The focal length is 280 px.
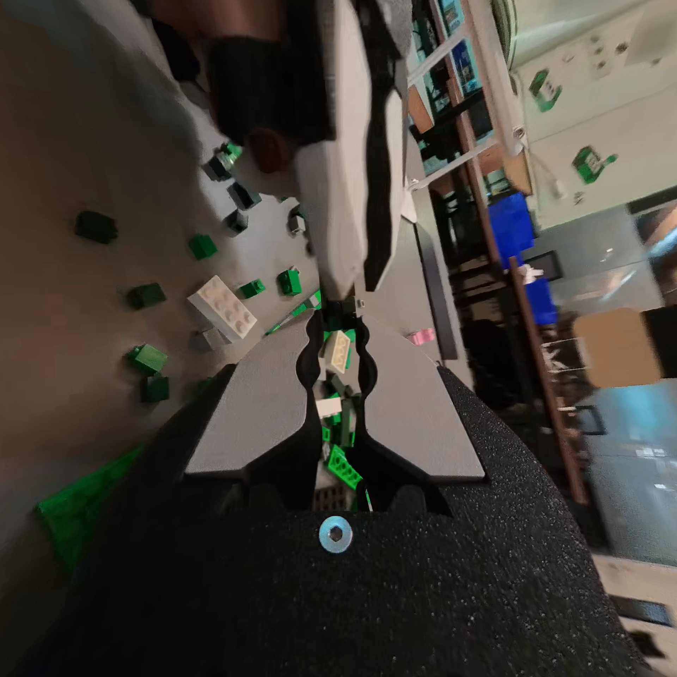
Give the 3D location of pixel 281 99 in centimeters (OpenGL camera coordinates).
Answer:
(-1.9, 7.8, -9.2)

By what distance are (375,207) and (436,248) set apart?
0.52 m

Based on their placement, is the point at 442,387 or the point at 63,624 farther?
the point at 442,387

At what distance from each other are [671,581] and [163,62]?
15.154ft

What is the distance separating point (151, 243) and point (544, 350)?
70.45 inches

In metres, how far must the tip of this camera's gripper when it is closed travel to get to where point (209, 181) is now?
0.11

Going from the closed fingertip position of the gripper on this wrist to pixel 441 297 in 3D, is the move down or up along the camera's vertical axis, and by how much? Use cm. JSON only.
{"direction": "up", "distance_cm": 6.9}

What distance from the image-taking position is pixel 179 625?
0.04 m

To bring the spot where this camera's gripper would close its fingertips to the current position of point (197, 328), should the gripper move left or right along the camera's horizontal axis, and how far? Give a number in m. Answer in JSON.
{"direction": "left", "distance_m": 0.070}

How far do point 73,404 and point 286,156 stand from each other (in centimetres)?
11.7

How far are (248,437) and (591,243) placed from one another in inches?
163.82

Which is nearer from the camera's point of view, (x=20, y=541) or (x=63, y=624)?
(x=63, y=624)

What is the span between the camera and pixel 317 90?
8.2 cm

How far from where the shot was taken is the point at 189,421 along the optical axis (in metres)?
0.07

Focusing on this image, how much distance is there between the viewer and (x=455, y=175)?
69.03 inches

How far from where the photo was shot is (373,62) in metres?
0.12

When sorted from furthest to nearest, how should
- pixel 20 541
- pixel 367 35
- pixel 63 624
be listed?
pixel 367 35 > pixel 20 541 > pixel 63 624

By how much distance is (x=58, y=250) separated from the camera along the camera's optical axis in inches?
4.13

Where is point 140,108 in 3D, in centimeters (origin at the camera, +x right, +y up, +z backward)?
(-9.9, 11.5, -14.2)

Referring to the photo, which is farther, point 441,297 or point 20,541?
point 441,297

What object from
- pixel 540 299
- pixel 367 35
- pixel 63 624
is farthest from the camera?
pixel 540 299

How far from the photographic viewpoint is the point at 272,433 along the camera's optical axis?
0.234 ft

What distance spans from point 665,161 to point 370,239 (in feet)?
1.36

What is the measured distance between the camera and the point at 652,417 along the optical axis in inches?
106.47

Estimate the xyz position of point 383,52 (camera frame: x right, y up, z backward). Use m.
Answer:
(0.018, 0.118, -0.117)

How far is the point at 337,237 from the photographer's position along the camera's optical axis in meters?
0.10

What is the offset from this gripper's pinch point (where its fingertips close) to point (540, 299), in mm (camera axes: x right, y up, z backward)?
(1117, 206, -1429)
